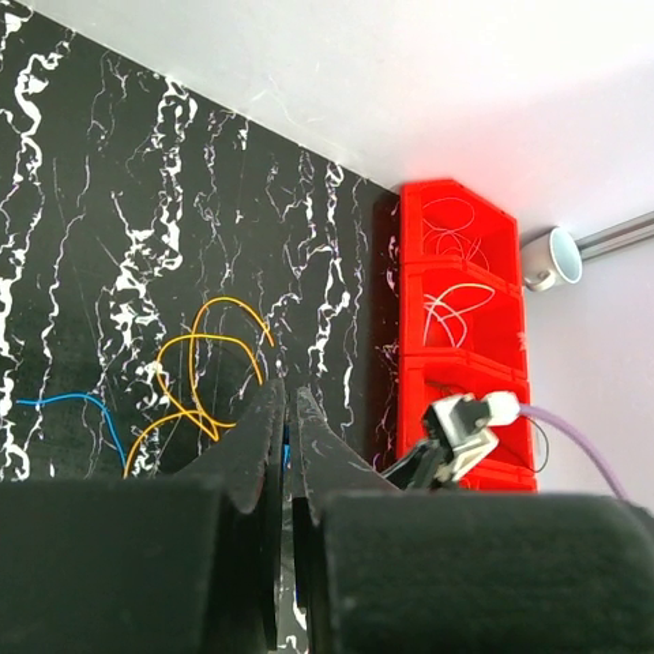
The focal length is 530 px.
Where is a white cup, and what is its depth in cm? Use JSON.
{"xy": [551, 259], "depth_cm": 76.4}
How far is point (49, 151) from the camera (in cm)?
46.9
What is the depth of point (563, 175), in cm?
67.9
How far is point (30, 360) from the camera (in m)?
0.42
